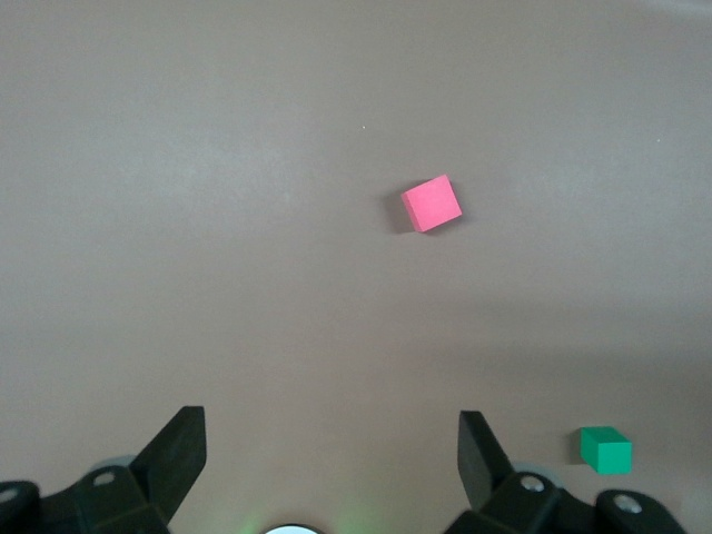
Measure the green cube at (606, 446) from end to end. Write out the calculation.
True size ≈ 6.7 cm
Opposite edges: (606, 427), (606, 474)
Size in pixels = 474 - 427 = 47 px
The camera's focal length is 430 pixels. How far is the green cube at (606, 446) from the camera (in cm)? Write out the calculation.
Distance = focal length × true size / size in pixels = 430 × 6.7 / 47 = 61.3 cm
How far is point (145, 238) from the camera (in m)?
0.64
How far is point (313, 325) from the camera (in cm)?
65.8
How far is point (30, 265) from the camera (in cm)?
64.6
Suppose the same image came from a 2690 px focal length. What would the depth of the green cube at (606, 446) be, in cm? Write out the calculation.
Distance = focal length × true size / size in pixels = 2690 × 6.7 / 47 = 383.5 cm
